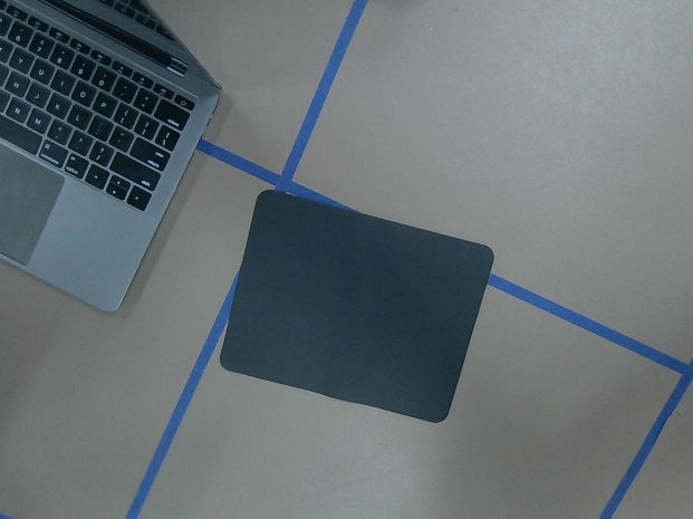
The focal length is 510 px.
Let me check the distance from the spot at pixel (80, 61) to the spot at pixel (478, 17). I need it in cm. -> 32.4cm
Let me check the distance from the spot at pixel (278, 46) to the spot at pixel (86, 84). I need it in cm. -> 16.0cm
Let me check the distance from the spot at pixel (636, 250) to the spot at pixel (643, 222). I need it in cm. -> 2.4cm
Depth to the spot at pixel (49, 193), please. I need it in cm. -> 43.2cm
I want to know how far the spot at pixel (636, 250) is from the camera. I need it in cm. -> 43.9cm
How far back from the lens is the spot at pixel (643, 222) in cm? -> 43.5cm
